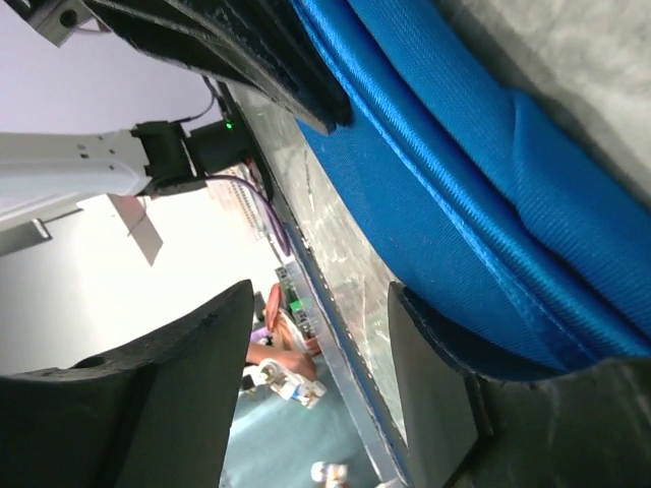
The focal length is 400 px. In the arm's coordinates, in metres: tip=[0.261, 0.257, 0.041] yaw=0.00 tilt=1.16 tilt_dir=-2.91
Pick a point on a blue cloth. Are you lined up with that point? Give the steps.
Blue cloth: at (491, 216)
Where the gripper would land, going straight down: (393, 259)
Gap right in the image ≈ 0.030 m
Gap up in the image ≈ 0.082 m
Image right, in the arm's axes = (cos(yaw), sin(yaw)) = (cos(0.00), sin(0.00)) = (1.000, 0.000)
Image up, in the arm's axes = (-sin(yaw), cos(yaw)) = (0.000, 1.000)
Move = gap right · image right + gap up · image up = 0.030 · (1.000, 0.000) + 0.082 · (0.000, 1.000) = (0.030, 0.082) m
New position = tip + move = (0.261, 0.257) + (0.030, 0.082) = (0.291, 0.339) m
Distance to move = √(0.030² + 0.082²) = 0.087 m
Lined up (within 0.02 m)? 0.087 ≥ 0.02, so no
